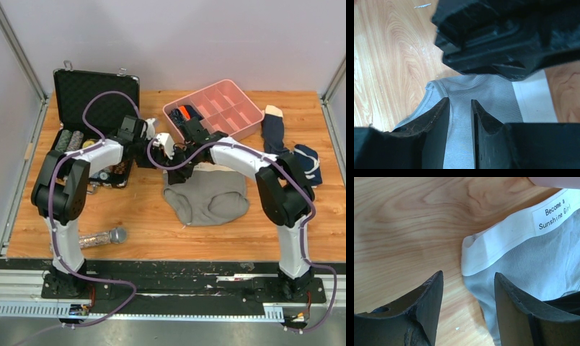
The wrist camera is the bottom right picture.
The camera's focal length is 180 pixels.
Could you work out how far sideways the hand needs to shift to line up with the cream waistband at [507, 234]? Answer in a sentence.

The arm's lateral step to align the jaws with the cream waistband at [507, 234] is 3.9cm right.

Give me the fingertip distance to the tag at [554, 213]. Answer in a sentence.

From the fingertips, the distance to the tag at [554, 213] comes to 12.6cm.

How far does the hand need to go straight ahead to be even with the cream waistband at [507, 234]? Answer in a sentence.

The remaining forward travel before the fingers are even with the cream waistband at [507, 234] is 5.1cm.

